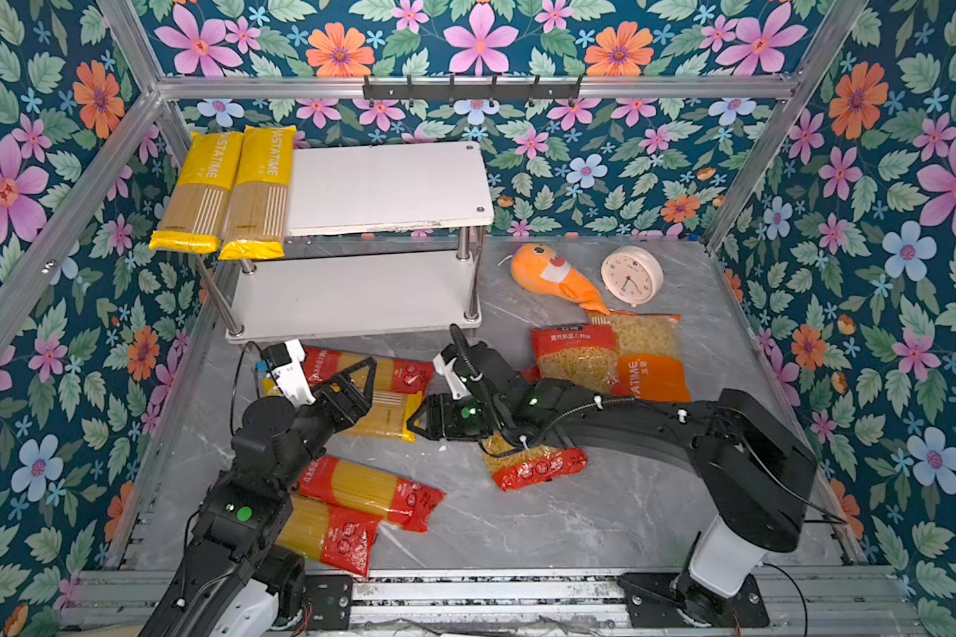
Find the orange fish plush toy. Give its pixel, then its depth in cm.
(534, 264), 106.6 cm
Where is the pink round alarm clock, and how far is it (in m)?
(634, 274), 1.057 m
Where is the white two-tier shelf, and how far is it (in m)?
(381, 241), 1.262 m
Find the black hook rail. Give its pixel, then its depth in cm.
(410, 93), 93.5 cm
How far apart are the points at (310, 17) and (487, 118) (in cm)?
37.0
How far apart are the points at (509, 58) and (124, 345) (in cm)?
86.2
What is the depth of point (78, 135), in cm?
78.8
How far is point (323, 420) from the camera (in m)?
0.657
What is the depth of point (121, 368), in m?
0.901
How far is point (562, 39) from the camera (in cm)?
89.4
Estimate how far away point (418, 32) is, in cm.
88.5
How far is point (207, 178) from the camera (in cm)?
80.3
